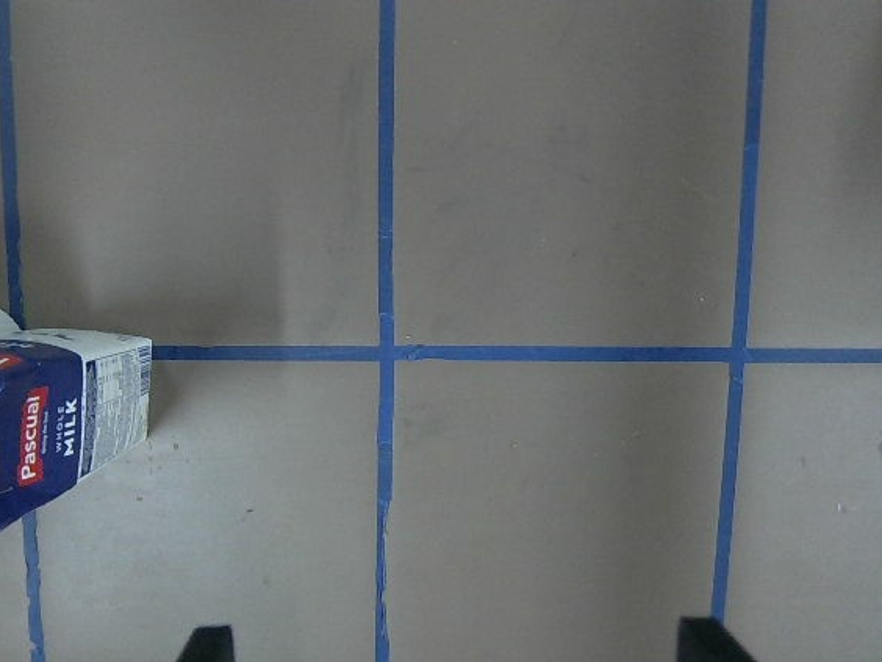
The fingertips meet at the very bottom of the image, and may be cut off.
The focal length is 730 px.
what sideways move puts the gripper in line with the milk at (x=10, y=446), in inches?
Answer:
Around 7.2 inches left.
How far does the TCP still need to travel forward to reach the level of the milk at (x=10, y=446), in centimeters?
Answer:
Estimated 16.1 centimeters.
